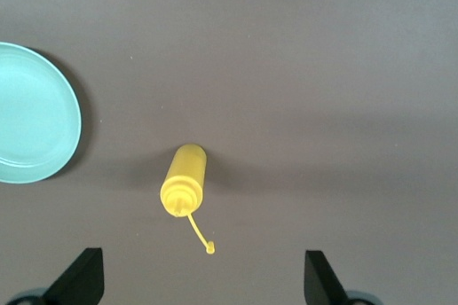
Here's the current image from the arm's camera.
1. Can you tell me the distance from the gripper's fingers to the green plate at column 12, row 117? Answer in centimetres. Digits only.
44.9
2. Is the yellow bottle less than 30 cm away from the gripper tips or not? (Y/N)
Y.
